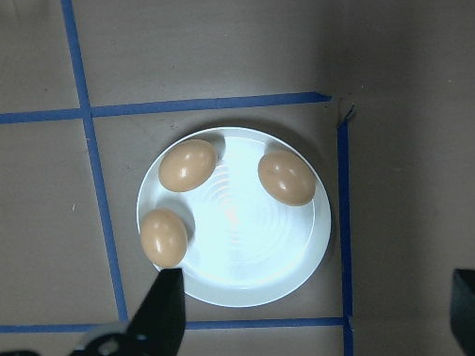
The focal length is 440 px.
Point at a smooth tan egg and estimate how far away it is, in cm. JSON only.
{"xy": [163, 236], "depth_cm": 39.5}
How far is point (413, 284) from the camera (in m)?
0.431
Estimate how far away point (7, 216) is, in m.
0.441
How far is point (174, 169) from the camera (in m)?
0.379
